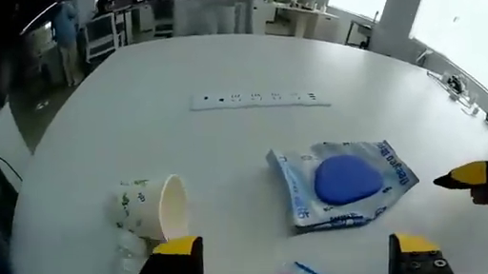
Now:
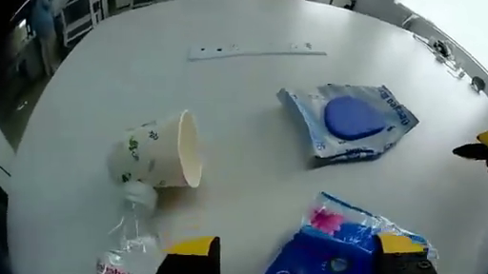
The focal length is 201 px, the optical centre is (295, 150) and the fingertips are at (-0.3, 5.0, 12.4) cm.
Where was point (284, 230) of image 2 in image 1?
out of view
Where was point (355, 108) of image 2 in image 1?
[350, 169]
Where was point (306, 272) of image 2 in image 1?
out of view
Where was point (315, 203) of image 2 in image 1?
[288, 271]
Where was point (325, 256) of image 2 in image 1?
out of view
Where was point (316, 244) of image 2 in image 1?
out of view
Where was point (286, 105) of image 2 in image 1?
[274, 168]
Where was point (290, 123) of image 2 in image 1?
[278, 186]
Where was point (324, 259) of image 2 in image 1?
out of view
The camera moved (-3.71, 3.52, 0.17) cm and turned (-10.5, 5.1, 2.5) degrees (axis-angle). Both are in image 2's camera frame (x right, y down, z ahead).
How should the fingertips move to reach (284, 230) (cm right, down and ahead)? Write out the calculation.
Same point in image 1: out of view, so can't triangulate
Depth ≈ 17.4 cm
Right of the camera ≈ -1.0 cm
Down from the camera ≈ 7.3 cm
From the fingertips = (right, down, depth) - fingertips = (-1.0, 7.3, 17.4) - (-0.3, 5.0, 12.4) = (-0.7, 2.3, 5.0) cm
Between the fingers? no
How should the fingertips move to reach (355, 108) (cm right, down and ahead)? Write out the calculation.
Same point in image 1: (350, 169)
Lens distortion: too large to triangulate
Depth ≈ 28.9 cm
Right of the camera ≈ 9.1 cm
Down from the camera ≈ -6.2 cm
From the fingertips = (right, down, depth) - fingertips = (9.1, -6.2, 28.9) - (-0.3, 5.0, 12.4) = (9.4, -11.2, 16.5) cm
Between the fingers? no
